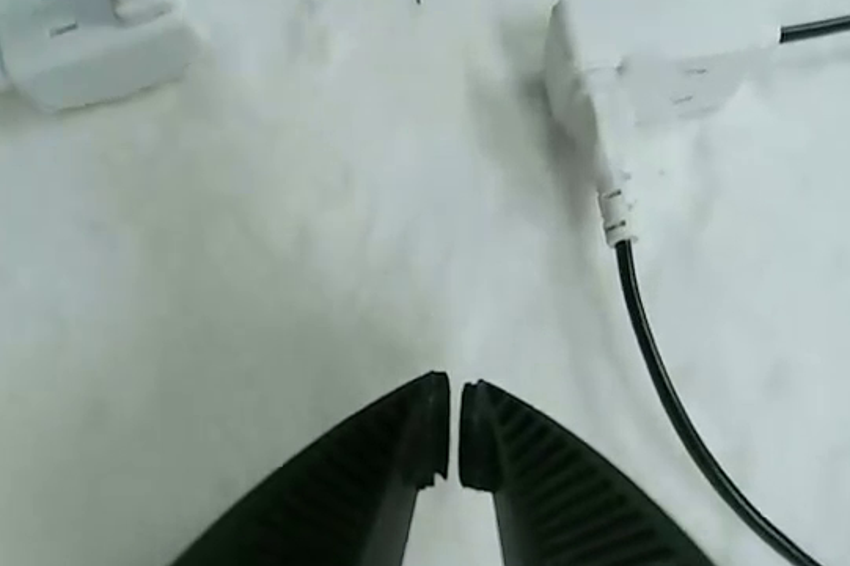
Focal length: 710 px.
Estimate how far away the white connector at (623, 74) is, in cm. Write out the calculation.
Actual size ≈ 4.2 cm
Edges: (551, 21), (681, 117)
Apparent size = √((681 - 551)² + (117 - 21)²) = 162 px
Distance = focal length × actual size / apparent size = 710 × 4.2 / 162 = 18.4 cm
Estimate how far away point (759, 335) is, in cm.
17.5
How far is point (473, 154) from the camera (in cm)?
18.9
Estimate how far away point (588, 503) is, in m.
0.10
